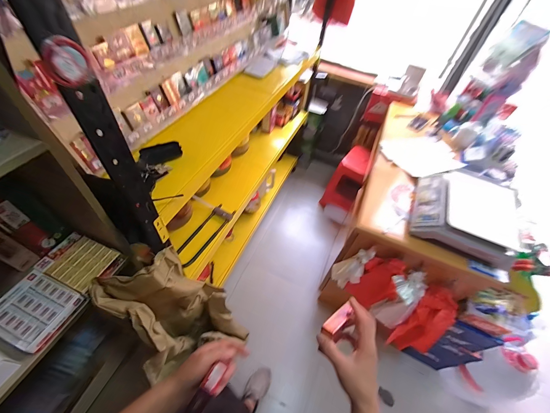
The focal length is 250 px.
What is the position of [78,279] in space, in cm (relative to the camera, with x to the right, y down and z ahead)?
(-49.3, 18.2, 62.0)

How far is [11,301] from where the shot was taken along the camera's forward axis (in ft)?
1.845

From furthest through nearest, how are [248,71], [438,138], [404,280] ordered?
[438,138], [248,71], [404,280]

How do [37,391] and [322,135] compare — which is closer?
[37,391]

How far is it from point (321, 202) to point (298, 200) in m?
0.249

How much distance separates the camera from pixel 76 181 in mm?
445

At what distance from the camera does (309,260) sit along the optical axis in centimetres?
194.0

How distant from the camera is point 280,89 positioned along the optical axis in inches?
43.70

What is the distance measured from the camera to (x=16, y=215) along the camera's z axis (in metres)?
0.596

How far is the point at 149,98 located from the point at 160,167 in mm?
253

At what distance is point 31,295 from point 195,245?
21.54 inches

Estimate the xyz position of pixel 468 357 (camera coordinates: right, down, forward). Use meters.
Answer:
(0.926, 0.719, 1.184)

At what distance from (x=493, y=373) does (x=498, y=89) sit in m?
1.367

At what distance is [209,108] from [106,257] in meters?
0.592

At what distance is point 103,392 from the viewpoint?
0.810 m

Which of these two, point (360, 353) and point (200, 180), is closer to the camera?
point (360, 353)

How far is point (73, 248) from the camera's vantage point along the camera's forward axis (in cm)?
67.1

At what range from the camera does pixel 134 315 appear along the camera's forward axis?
21.60 inches

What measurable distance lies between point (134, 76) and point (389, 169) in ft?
3.601

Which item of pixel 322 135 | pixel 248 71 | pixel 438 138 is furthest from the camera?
pixel 322 135

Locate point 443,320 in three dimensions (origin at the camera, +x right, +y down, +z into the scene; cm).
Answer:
(67.7, 45.6, 99.6)

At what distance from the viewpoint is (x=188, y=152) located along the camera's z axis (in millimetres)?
860
